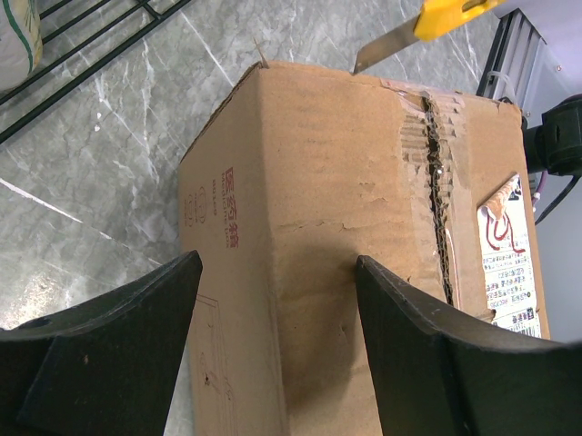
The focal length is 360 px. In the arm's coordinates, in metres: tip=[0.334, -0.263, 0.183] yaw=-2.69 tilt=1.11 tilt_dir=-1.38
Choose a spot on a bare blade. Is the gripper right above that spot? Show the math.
Bare blade: at (382, 48)
Going straight down, the gripper lands at: (275, 262)
Offset right in the image ~ 0.034 m
Offset up in the image ~ 0.090 m
Image right, in the arm's axes = (cos(yaw), sin(yaw)) = (cos(-2.69), sin(-2.69)) = (-0.900, -0.436)
Image up, in the arm's axes = (-sin(yaw), cos(yaw)) = (0.436, -0.900)
Move = offset right * image right + offset up * image up = 0.034 * (-0.900, -0.436) + 0.090 * (0.436, -0.900) = (0.009, -0.096) m
New position = tip + move = (0.334, -0.263) + (0.009, -0.096) = (0.343, -0.359) m
Length of the move = sqrt(0.009**2 + (-0.096)**2) = 0.096 m
Lined up (within 0.02 m)? 0.096 >= 0.02, so no
